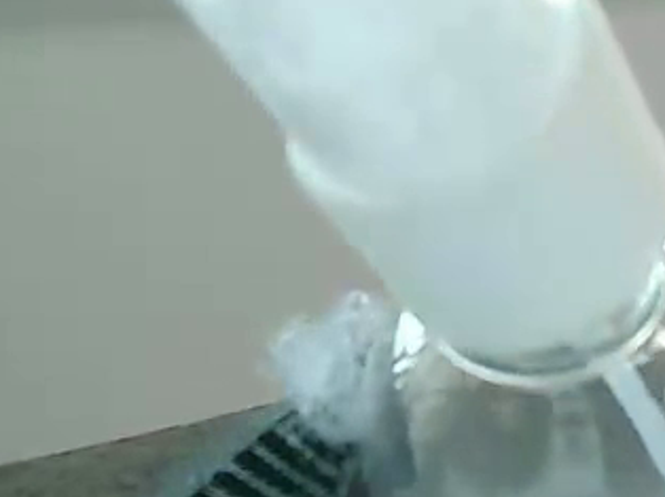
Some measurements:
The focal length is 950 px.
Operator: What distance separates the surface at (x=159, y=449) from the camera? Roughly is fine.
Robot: 0.49 meters
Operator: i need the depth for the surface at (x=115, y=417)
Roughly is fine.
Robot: 0.49 meters
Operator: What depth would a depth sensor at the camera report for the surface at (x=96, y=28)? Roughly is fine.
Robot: 0.44 meters
